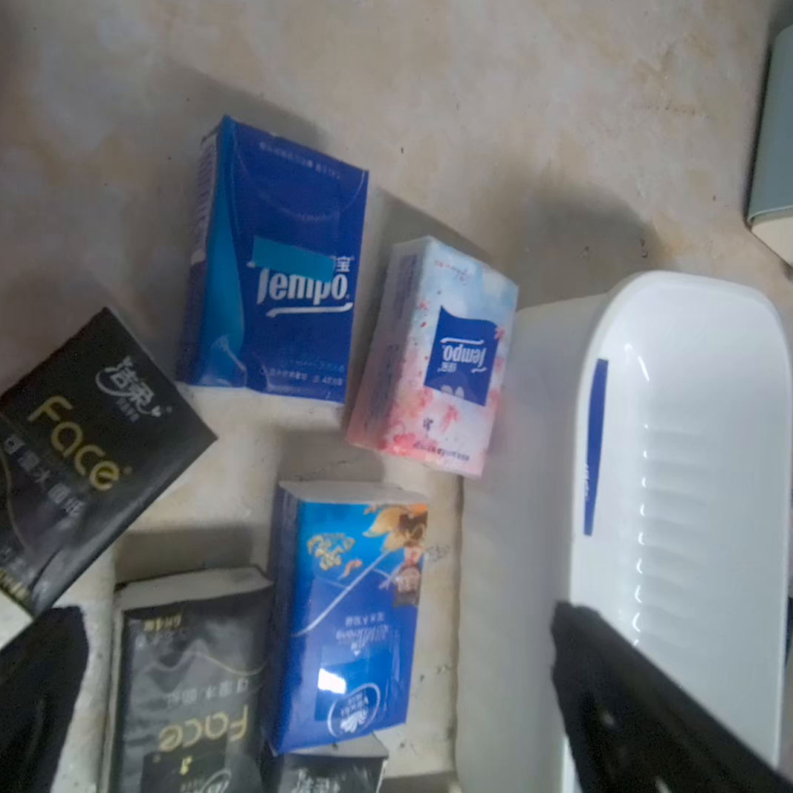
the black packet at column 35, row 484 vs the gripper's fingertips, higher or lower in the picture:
higher
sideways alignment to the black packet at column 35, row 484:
72mm to the left
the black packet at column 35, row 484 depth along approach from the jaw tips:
34mm
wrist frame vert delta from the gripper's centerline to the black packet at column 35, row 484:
4mm up
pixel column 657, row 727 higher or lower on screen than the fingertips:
lower
